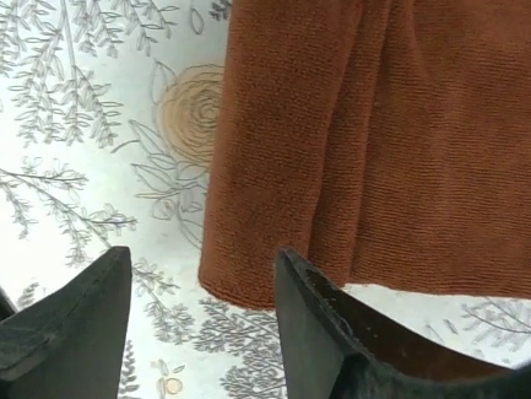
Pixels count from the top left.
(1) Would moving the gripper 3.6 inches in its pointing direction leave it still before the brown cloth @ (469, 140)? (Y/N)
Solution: N.
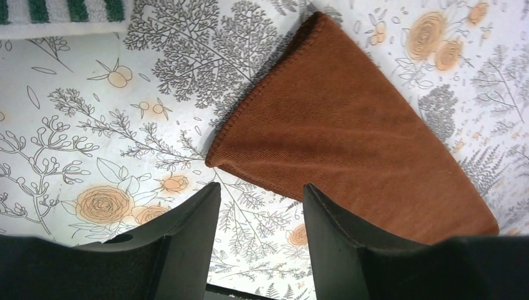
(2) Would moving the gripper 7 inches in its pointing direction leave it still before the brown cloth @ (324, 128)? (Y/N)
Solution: N.
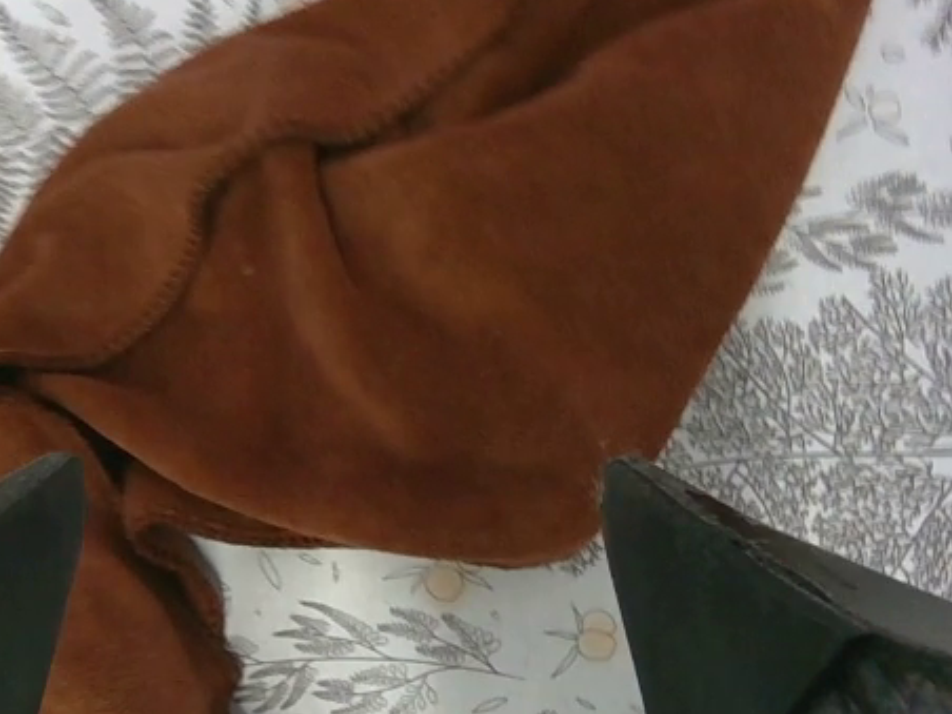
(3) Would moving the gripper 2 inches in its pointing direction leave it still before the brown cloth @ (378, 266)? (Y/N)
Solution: Y.
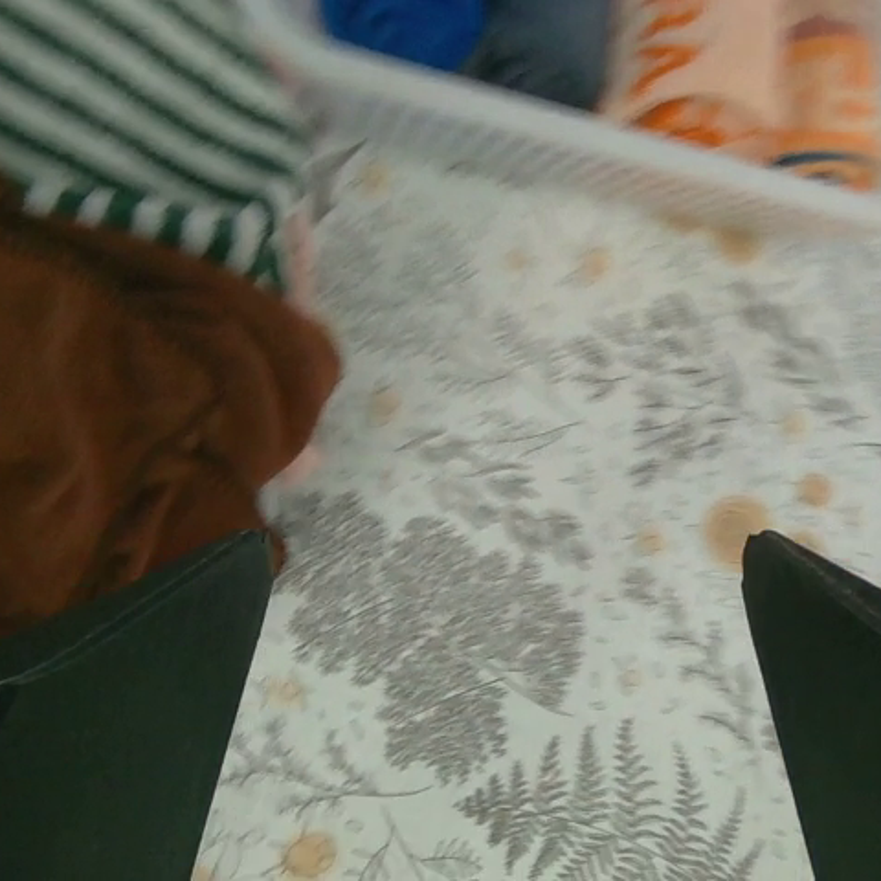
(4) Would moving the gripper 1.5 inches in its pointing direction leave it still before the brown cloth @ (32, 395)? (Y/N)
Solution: Y.
